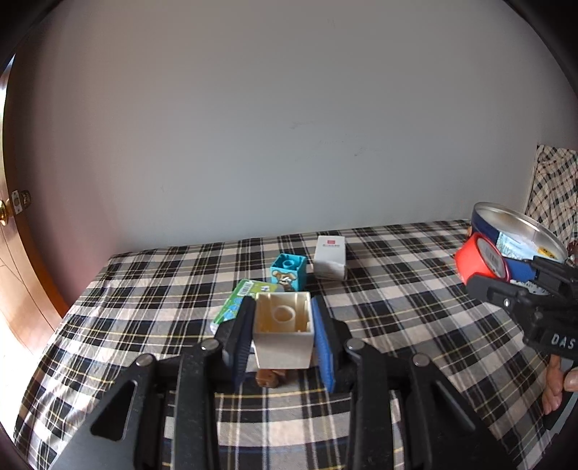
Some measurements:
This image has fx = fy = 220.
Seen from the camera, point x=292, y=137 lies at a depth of 340 millimetres.
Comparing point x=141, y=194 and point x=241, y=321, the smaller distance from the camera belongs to point x=241, y=321.
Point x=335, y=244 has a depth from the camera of 304 millimetres.
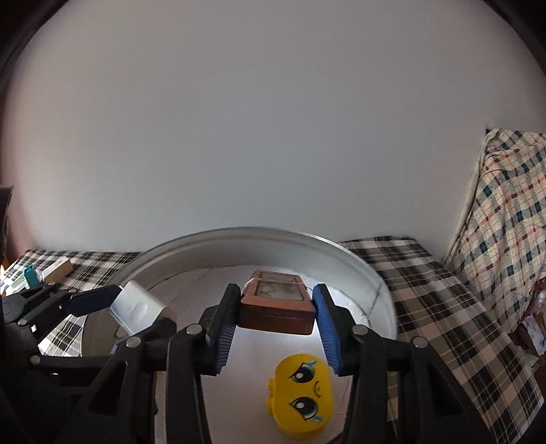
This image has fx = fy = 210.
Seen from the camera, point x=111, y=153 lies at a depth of 282 millimetres.
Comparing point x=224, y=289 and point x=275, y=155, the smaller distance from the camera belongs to point x=224, y=289.
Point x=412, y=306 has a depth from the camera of 210 millimetres.
